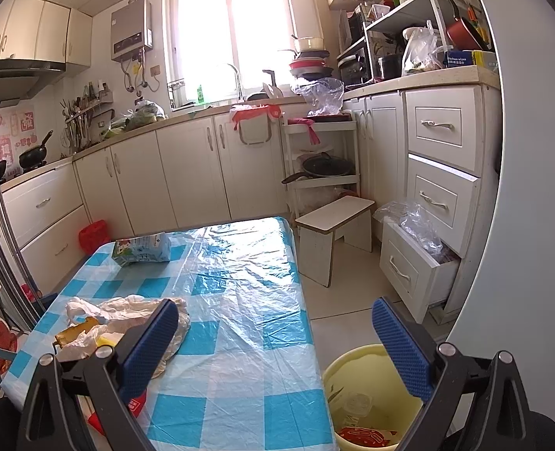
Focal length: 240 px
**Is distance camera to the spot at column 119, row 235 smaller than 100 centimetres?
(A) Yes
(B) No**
B

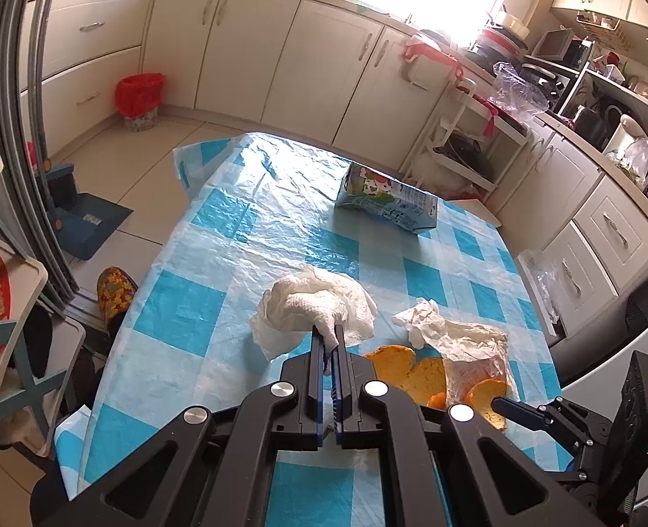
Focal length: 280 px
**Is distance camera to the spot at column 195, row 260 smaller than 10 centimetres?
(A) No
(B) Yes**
A

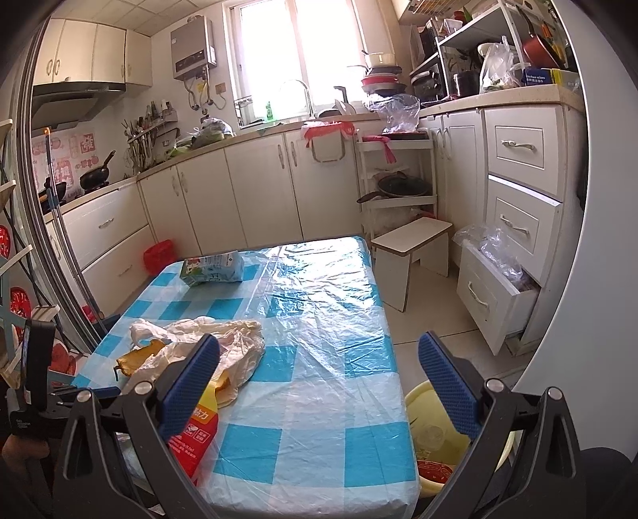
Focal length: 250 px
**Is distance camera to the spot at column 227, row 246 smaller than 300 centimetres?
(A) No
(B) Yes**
B

